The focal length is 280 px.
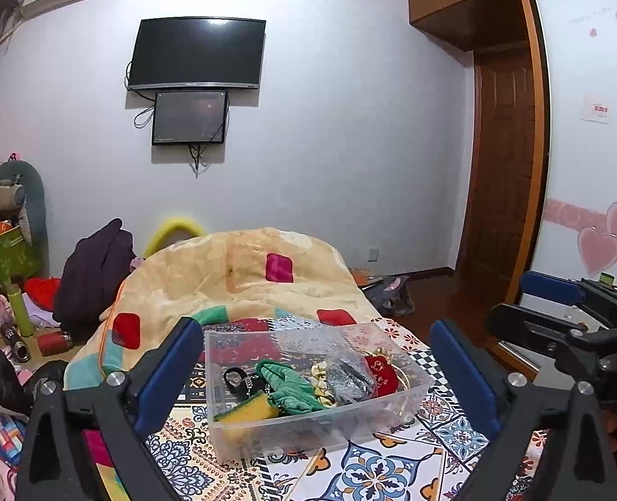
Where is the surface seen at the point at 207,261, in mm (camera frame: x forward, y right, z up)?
(767, -288, -34)

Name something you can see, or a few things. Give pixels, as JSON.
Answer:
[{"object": "clear rectangular plastic bin", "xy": [317, 435]}]

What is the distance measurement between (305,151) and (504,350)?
63.14 inches

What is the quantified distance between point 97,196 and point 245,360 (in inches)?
57.71

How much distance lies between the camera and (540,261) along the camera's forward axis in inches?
38.68

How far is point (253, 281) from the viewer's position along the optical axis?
777 millimetres

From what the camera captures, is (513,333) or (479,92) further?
(479,92)

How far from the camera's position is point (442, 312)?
1.763m

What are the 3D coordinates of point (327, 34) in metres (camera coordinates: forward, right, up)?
(1.383, 0.108, 1.353)

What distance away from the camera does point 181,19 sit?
1021mm

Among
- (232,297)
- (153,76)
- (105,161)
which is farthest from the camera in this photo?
(105,161)

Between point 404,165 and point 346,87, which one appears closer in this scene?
point 346,87

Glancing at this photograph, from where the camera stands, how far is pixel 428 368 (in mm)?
425

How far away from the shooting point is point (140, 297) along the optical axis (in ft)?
2.127

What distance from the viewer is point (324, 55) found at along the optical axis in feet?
4.680

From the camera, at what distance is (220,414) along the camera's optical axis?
23.8cm

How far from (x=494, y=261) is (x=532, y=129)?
1.055 m

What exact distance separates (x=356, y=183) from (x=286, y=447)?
169.8 centimetres
